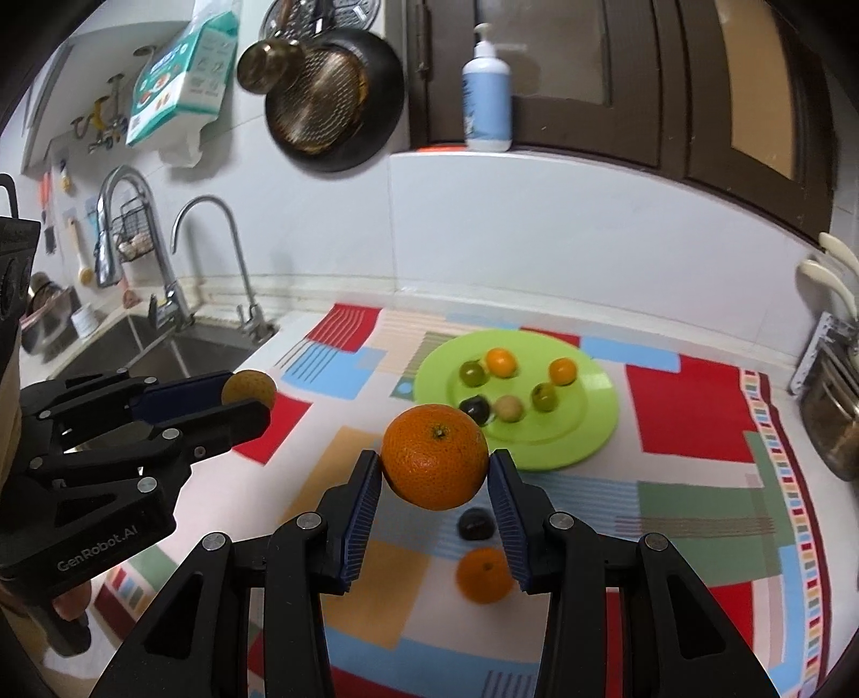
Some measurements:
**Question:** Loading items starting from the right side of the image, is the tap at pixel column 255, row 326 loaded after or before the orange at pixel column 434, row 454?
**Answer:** after

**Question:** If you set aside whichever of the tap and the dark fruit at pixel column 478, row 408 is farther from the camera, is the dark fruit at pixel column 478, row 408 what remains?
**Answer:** yes

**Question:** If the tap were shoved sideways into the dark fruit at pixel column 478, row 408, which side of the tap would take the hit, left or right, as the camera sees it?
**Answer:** right

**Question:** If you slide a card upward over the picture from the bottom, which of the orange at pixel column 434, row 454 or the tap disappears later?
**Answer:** the tap

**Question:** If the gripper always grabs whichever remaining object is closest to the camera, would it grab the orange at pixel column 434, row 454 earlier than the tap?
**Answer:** yes

